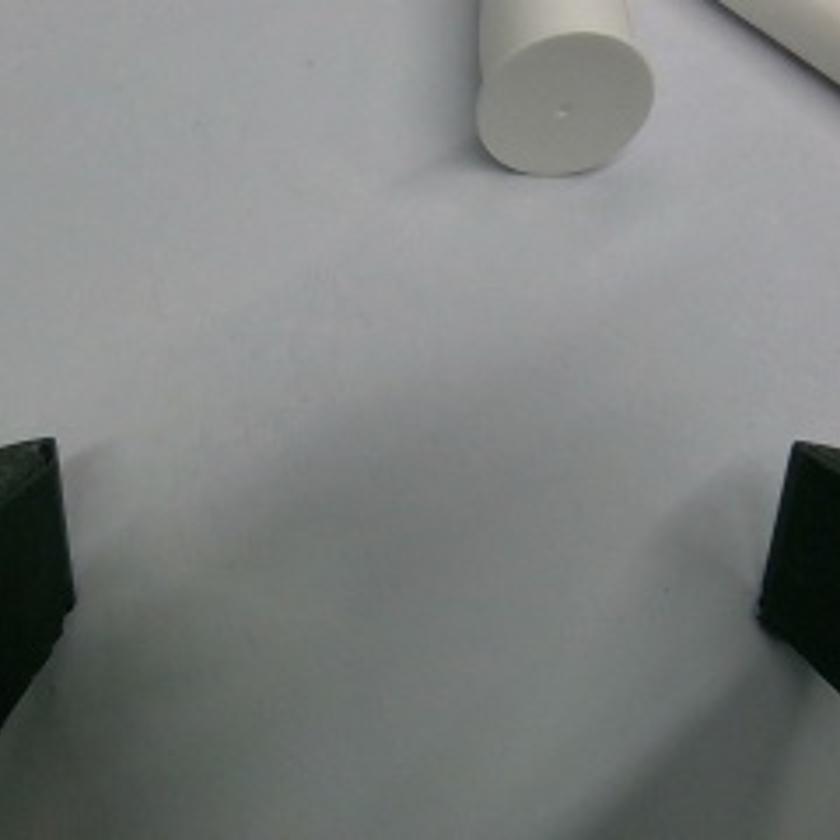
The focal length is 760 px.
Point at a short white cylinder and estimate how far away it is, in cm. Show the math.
Position in the image: (568, 78)
Edge pixels: (484, 87), (652, 87)
Size in pixels = 652 − 484 = 168 px
Actual size ≈ 2.5 cm
Distance = focal length × actual size / size in pixels = 760 × 2.5 / 168 = 11.3 cm
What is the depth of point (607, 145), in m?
0.122
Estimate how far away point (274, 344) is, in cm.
11.5
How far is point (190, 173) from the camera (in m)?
0.131
